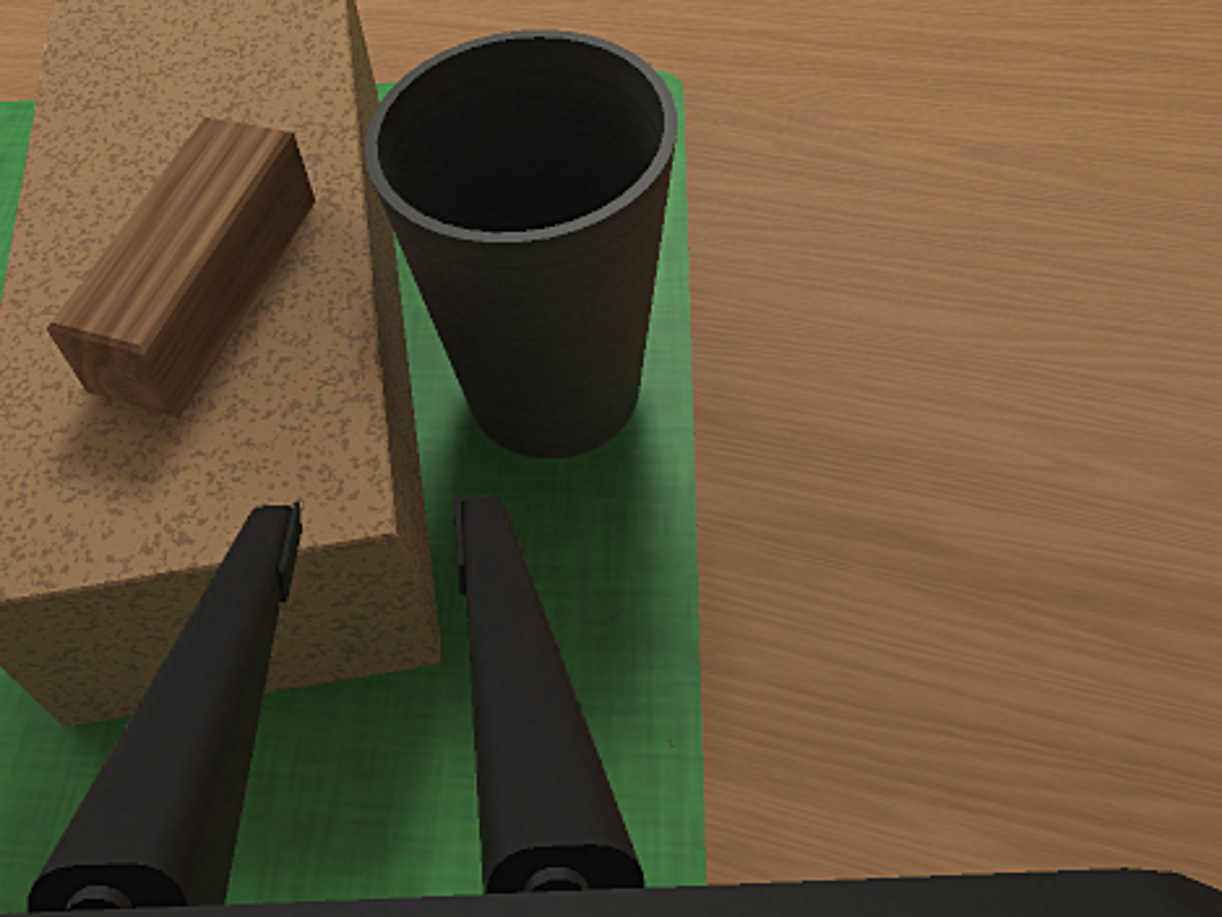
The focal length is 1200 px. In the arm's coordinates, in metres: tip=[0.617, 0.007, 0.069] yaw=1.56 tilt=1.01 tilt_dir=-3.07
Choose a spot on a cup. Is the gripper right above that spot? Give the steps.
Cup: at (527, 168)
Going straight down, the gripper lands at: (498, 835)
Gap right in the picture ≈ 0.025 m
Gap up in the picture ≈ 0.162 m
Picture right, in the arm's axes = (cos(yaw), sin(yaw)) = (cos(1.56), sin(1.56)) = (0.011, 1.000)
Picture up, in the arm's axes = (-sin(yaw), cos(yaw)) = (-1.000, 0.011)
Move = gap right × picture right + gap up × picture up = 0.025 × (0.011, 1.000) + 0.162 × (-1.000, 0.011) = (-0.162, 0.027) m
Target = tip + move = (0.617, 0.007) + (-0.162, 0.027) = (0.455, 0.034) m
Length of the move = √((-0.162)² + 0.027²) = 0.164 m
Lined up (within 0.02 m)? 0.164 ≥ 0.02, so no
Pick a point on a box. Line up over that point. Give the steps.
Box: at (272, 410)
Going straight down, the gripper lands at: (498, 835)
Gap right in the picture ≈ -0.043 m
Gap up in the picture ≈ 0.083 m
Picture right, in the arm's axes = (cos(yaw), sin(yaw)) = (cos(1.56), sin(1.56)) = (0.011, 1.000)
Picture up, in the arm's axes = (-sin(yaw), cos(yaw)) = (-1.000, 0.011)
Move = gap right × picture right + gap up × picture up = -0.043 × (0.011, 1.000) + 0.083 × (-1.000, 0.011) = (-0.083, -0.042) m
Target = tip + move = (0.617, 0.007) + (-0.083, -0.042) = (0.534, -0.035) m
Length of the move = √((-0.083)² + (-0.042)²) = 0.093 m
Lined up before the move (within 0.02 m)? 0.093 ≥ 0.02, so no
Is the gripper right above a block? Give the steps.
Block: at (186, 267)
Going straight down, the gripper lands at: (498, 835)
Gap right in the picture ≈ -0.058 m
Gap up in the picture ≈ 0.107 m
Picture right, in the arm's axes = (cos(yaw), sin(yaw)) = (cos(1.56), sin(1.56)) = (0.011, 1.000)
Picture up, in the arm's axes = (-sin(yaw), cos(yaw)) = (-1.000, 0.011)
Move = gap right × picture right + gap up × picture up = -0.058 × (0.011, 1.000) + 0.107 × (-1.000, 0.011) = (-0.108, -0.057) m
Target = tip + move = (0.617, 0.007) + (-0.108, -0.057) = (0.509, -0.050) m
Length of the move = √((-0.108)² + (-0.057)²) = 0.122 m
Lined up (within 0.02 m)? 0.122 ≥ 0.02, so no
